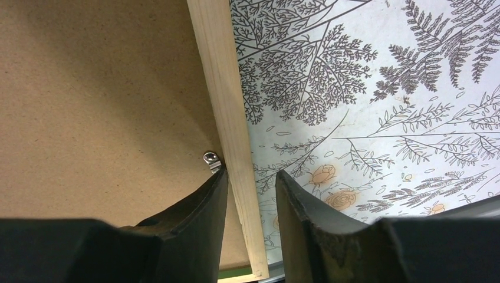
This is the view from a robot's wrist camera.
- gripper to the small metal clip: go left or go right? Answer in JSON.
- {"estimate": "left"}
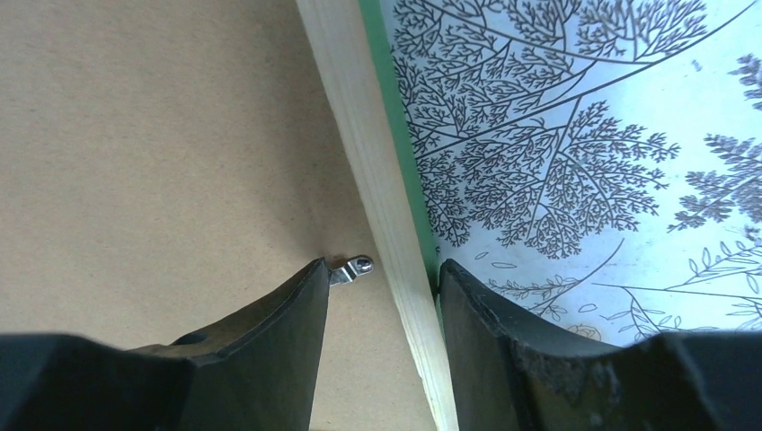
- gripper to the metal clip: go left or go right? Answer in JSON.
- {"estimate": "left"}
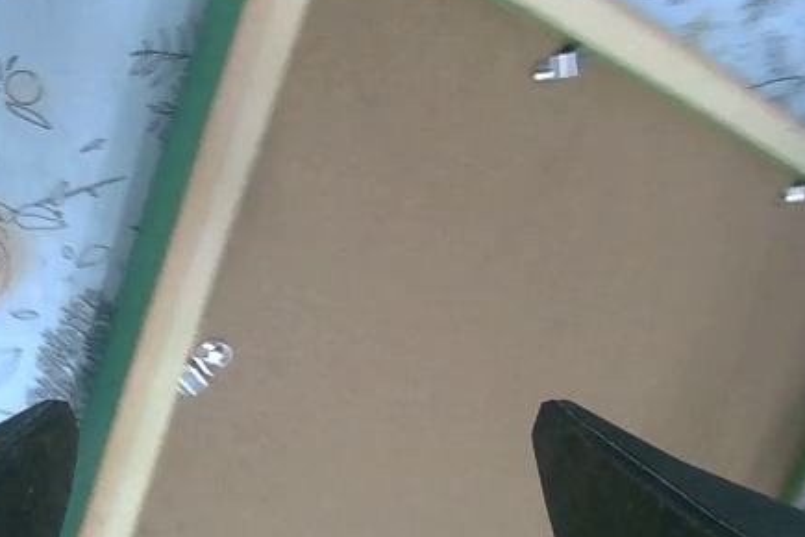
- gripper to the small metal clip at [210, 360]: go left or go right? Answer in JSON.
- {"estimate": "left"}
